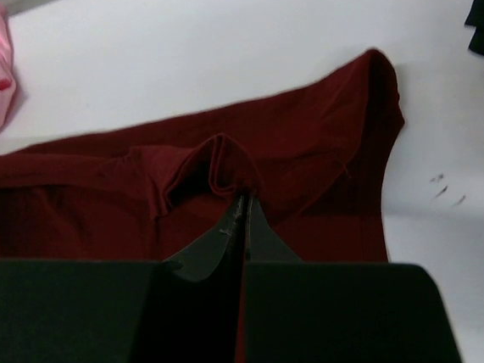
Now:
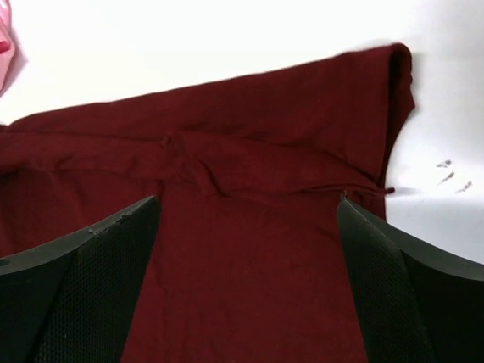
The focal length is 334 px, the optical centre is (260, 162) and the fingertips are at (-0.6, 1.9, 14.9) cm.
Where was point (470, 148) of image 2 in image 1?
[461, 162]
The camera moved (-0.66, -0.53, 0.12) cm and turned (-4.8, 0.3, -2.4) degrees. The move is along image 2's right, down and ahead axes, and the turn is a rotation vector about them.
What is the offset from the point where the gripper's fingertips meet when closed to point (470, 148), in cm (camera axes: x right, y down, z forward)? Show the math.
Match in image 1: (461, 162)
Lens distortion: small
Corrected for the turn = (461, 162) rotated by (4.8, -0.3, 2.4) degrees = (460, 142)
Shift in x = 460 - 470 = -10 px
Pixels from centre = 460 - 260 = 200 px
Depth = (focal length · move right - pixels from centre · move ahead) / shift = (334 · (-0.66) - 200 · 0.12) / (-10) = (-220.44 - 24) / (-10) = -244.44 / (-10) = 24.4 cm
Right of the camera ≈ 15.5 cm
Down from the camera ≈ -1.0 cm
From the fingertips = (right, down, depth) - fingertips = (15.5, -1.0, 24.4) - (-0.6, 1.9, 14.9) = (16.1, -2.9, 9.5) cm
If I closed now, would that point be between the fingertips? no
